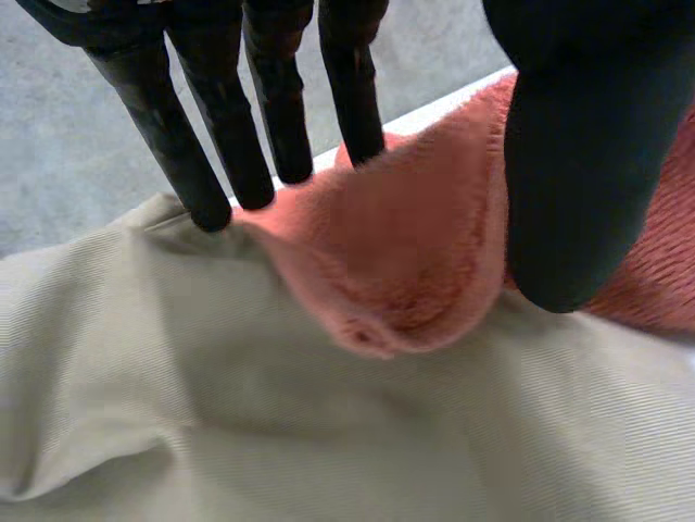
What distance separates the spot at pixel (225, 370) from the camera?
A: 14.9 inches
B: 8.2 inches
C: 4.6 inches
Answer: C: 4.6 inches
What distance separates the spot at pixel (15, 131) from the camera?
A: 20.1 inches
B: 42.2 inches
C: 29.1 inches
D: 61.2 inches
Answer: A: 20.1 inches
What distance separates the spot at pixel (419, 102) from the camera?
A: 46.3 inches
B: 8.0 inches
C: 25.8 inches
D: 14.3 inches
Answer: C: 25.8 inches
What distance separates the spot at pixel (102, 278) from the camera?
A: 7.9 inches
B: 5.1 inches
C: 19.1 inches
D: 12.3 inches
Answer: B: 5.1 inches
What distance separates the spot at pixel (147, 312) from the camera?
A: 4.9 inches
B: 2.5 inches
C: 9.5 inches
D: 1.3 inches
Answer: A: 4.9 inches
